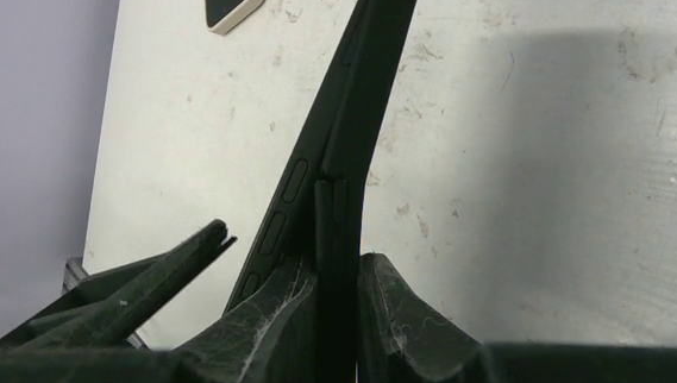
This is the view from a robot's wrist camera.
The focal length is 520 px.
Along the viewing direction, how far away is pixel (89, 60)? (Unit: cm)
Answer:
I'd estimate 66 centimeters.
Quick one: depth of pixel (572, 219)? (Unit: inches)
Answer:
The depth is 8 inches.
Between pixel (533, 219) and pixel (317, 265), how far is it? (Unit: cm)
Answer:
Roughly 13 centimeters.
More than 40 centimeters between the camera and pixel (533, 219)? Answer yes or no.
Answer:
no
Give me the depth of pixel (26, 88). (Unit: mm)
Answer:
Roughly 620 millimeters.
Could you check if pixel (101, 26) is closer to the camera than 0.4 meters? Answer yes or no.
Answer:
no
